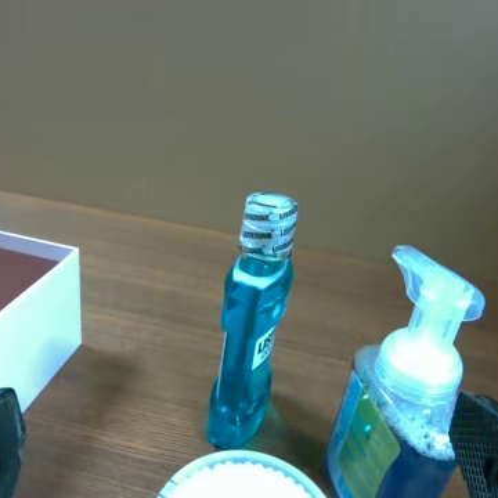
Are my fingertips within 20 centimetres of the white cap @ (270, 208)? Yes.
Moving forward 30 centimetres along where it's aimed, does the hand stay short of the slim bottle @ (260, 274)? No.
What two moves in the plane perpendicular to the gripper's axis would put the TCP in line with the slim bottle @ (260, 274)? Right: 0.6 centimetres, down: 5.1 centimetres.
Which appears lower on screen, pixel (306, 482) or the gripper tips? Pixel (306, 482).
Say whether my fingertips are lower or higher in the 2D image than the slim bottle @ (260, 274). Lower.
